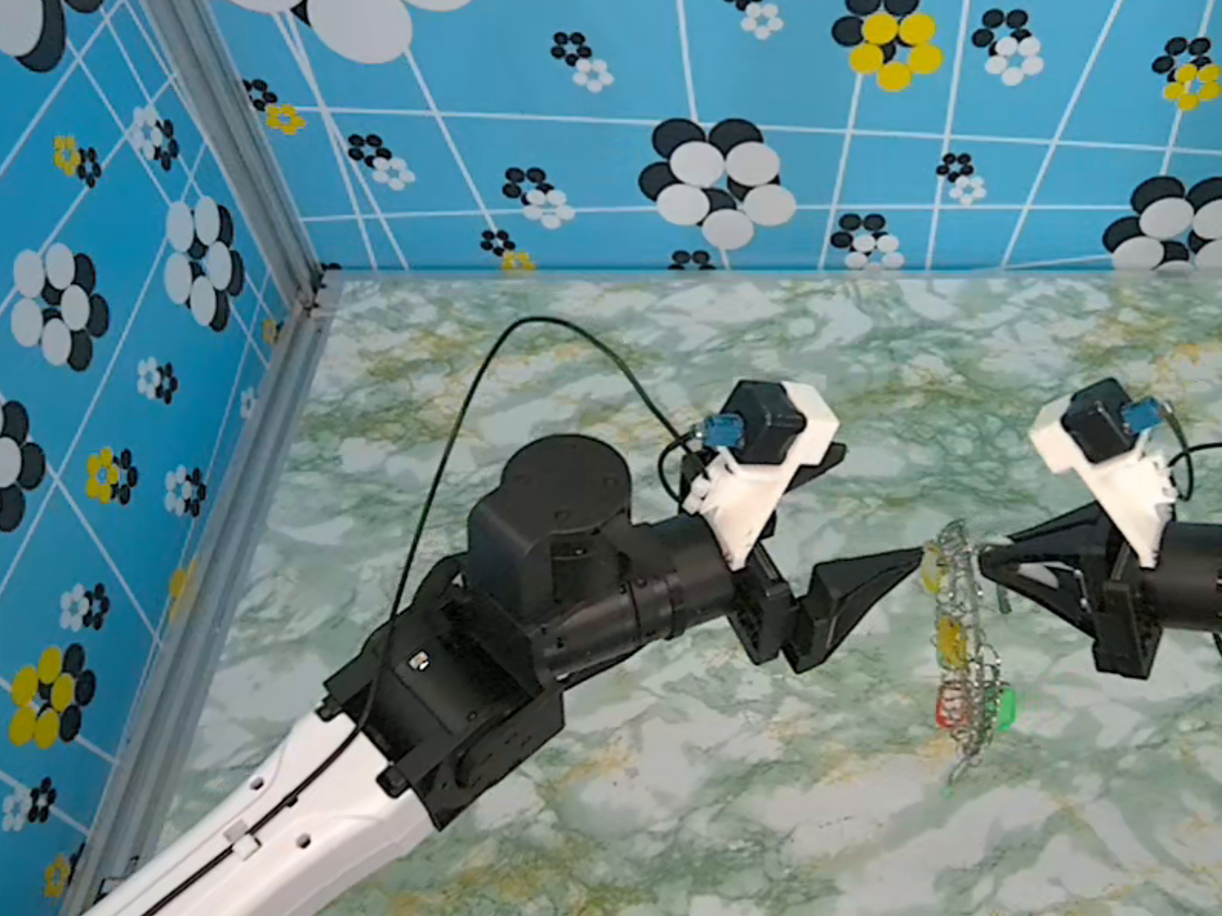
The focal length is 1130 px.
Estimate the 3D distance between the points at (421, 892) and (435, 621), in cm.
42.0
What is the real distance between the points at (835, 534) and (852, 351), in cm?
22.5
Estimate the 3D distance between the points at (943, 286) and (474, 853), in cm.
71.4
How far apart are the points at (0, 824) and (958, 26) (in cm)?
99.3
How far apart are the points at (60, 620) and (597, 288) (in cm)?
57.5
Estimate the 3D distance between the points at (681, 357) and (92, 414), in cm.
51.7
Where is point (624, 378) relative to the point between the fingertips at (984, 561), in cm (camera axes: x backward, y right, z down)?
16.1, -18.9, -10.7
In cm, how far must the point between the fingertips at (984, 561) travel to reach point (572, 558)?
27.5
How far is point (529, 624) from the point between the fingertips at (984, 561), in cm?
28.4
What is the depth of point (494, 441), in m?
1.085
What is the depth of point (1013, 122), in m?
1.114
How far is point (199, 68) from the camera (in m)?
1.026
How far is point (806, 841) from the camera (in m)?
0.859
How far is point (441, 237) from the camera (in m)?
1.234
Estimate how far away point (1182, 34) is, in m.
1.042
